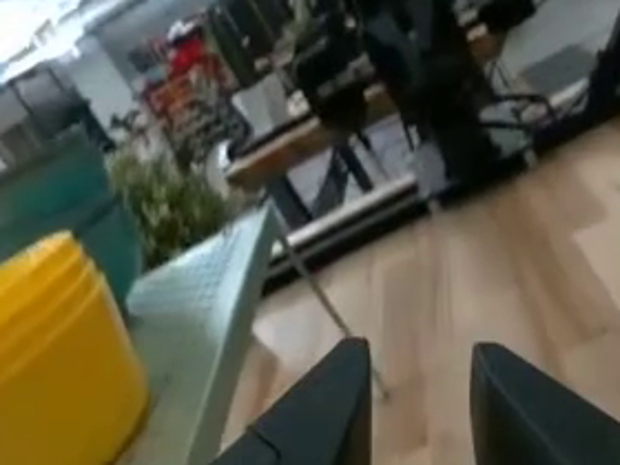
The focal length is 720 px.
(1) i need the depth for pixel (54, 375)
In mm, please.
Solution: 230 mm
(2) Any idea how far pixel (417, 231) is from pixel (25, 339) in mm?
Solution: 562 mm
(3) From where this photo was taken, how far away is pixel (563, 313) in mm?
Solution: 457 mm
